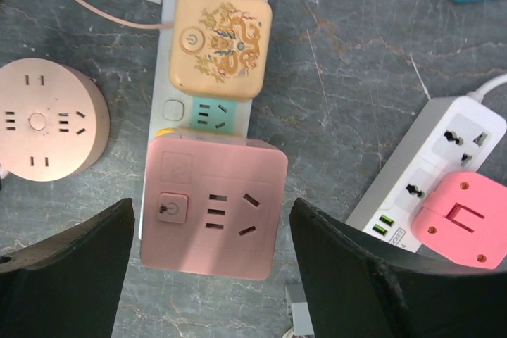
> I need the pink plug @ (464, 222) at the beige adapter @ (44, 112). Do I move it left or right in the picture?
left
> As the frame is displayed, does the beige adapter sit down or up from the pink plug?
up
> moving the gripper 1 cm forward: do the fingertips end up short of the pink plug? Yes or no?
Yes.
